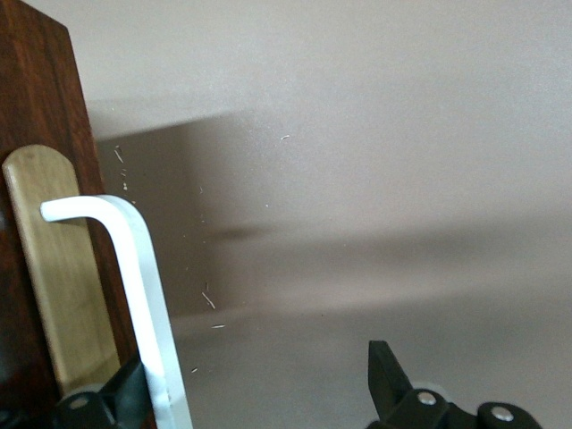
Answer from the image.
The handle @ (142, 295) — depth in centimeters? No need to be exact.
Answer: It's about 12cm away.
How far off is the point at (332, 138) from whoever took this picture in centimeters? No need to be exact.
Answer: About 26cm.
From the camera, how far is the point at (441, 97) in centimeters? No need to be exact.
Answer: The point at (441, 97) sits about 25cm away.
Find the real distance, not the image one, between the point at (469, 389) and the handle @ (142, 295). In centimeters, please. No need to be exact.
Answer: Roughly 28cm.
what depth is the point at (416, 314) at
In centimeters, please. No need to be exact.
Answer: Estimated at 28cm.
